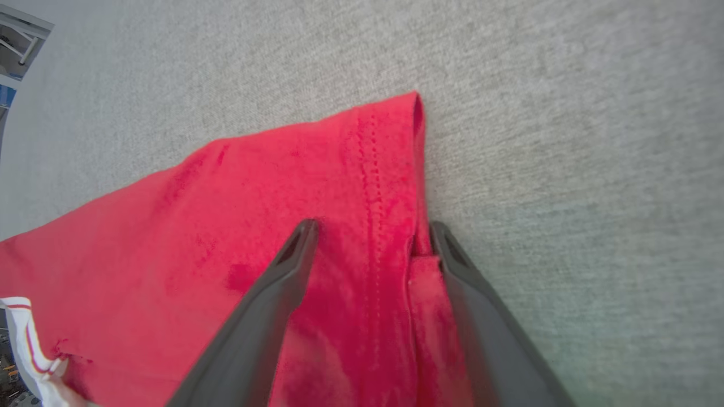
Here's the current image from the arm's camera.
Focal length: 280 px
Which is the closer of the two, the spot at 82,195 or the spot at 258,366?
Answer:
the spot at 258,366
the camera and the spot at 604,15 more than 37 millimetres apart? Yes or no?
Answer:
yes
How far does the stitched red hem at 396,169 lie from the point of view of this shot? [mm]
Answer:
92 millimetres
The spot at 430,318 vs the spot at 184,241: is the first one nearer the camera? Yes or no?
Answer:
yes
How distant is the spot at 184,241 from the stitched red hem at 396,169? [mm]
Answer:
111 millimetres
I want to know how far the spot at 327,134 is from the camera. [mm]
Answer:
103 millimetres
